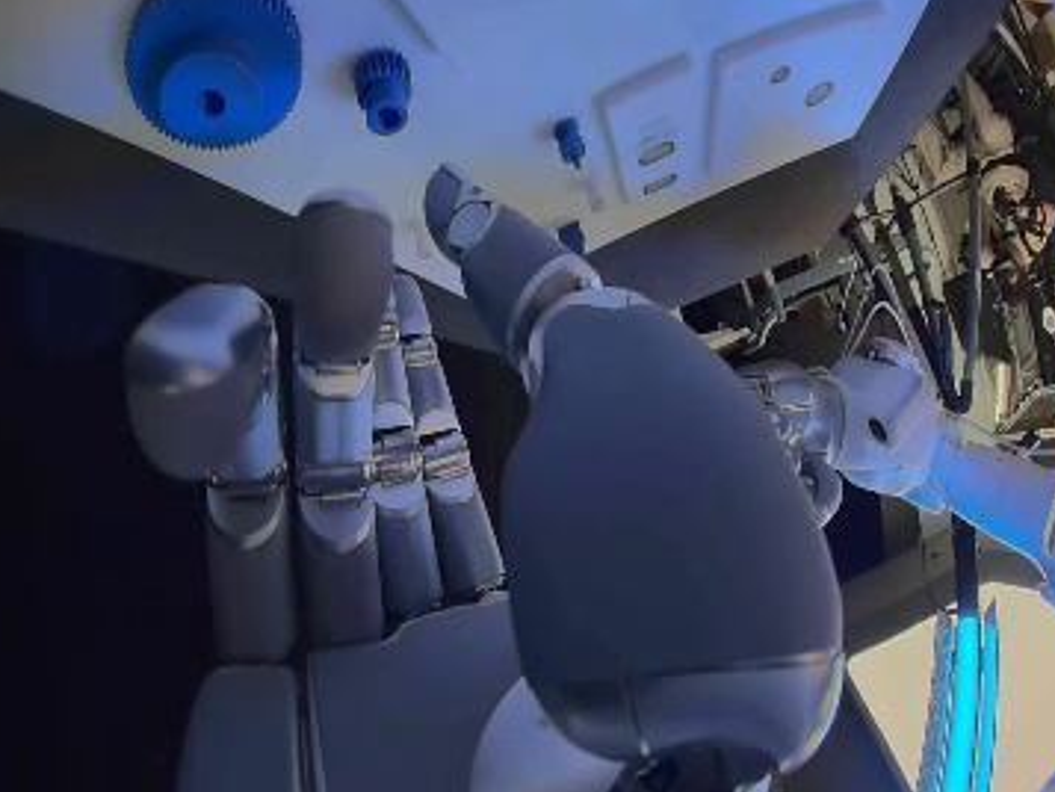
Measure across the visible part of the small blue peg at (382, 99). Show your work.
Real span ≈ 2.7 cm
Edges: (382, 48), (382, 134)
Apparent span = 134 - 48 = 86 px
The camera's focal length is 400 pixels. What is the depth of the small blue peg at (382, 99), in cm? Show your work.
Distance = focal length * real span / apparent span = 400 * 2.7 / 86 = 12.6 cm
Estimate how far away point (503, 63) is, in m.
0.146
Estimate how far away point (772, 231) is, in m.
0.439
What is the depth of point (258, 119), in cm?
10.9
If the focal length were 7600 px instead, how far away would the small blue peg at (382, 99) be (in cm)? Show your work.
Distance = focal length * real span / apparent span = 7600 * 2.7 / 86 = 238.6 cm
